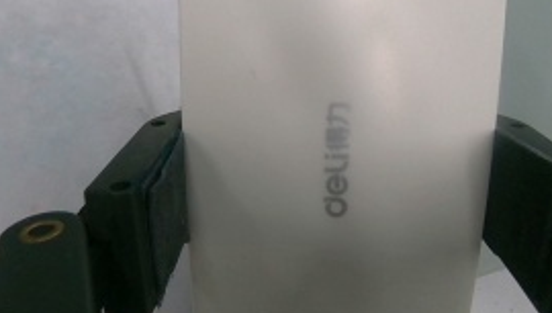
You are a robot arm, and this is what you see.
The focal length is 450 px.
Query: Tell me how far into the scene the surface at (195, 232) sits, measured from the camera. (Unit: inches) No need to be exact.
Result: ~4 inches
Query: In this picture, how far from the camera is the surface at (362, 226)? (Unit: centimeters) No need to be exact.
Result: ~9 centimeters
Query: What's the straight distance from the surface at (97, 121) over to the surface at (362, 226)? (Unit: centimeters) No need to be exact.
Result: ~11 centimeters
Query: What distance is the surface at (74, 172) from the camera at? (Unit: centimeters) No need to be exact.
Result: ~15 centimeters
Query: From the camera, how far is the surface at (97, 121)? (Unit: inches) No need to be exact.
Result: ~6 inches
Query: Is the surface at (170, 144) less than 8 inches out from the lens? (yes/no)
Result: yes
